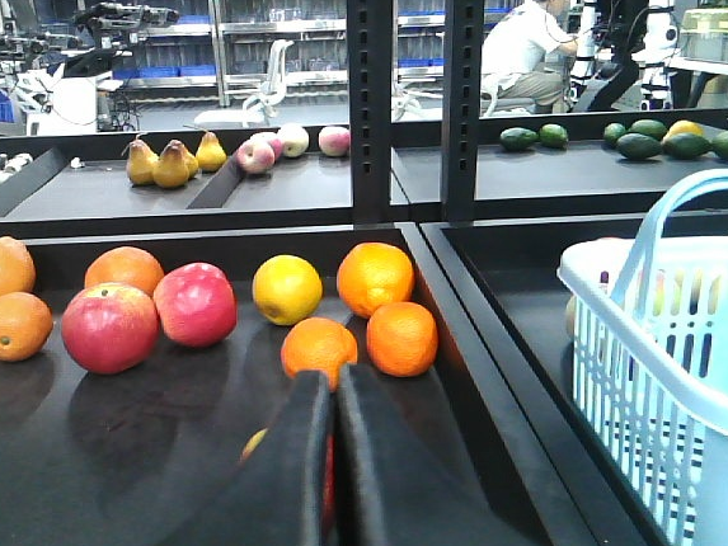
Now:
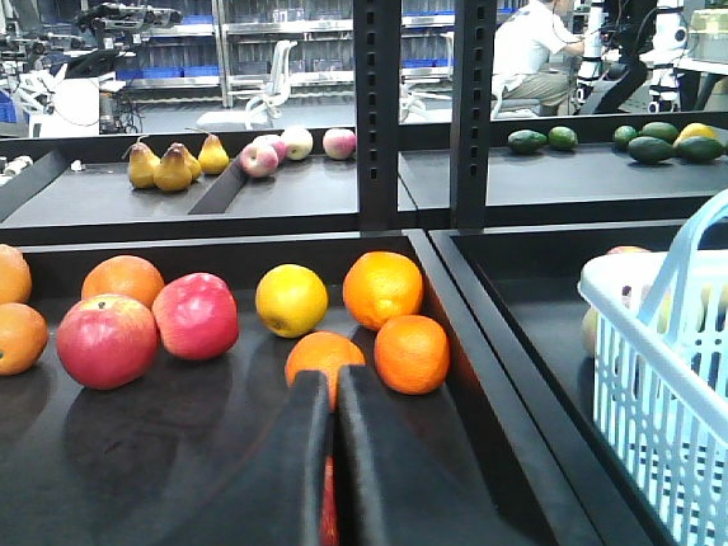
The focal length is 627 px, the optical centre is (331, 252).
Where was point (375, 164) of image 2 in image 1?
[368, 159]
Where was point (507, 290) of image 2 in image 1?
[495, 280]
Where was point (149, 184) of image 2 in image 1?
[147, 181]
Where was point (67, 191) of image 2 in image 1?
[67, 187]
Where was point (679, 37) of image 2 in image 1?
[669, 36]
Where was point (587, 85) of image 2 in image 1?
[580, 84]
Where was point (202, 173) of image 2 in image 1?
[200, 169]
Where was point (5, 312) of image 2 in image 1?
[11, 301]
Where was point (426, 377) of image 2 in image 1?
[415, 360]
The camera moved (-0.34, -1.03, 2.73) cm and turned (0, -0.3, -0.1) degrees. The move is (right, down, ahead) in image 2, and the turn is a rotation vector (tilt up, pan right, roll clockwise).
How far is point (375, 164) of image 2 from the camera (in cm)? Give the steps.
In image 1: (368, 159)
Lens distortion: small
With the camera's turn undone = (368, 159) rotated by (0, 0.3, 0.1) degrees = (371, 159)
Disparity in y = 159 − 164 = -5 px, too small to triangulate
Estimated depth ≈ 83.9 cm
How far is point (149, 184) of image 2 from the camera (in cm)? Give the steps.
In image 1: (147, 181)
Lens distortion: small
With the camera's turn undone = (147, 181) rotated by (0, 0.3, 0.1) degrees = (151, 181)
Disparity in y = 181 − 184 = -3 px, too small to triangulate
Estimated depth ≈ 135.9 cm
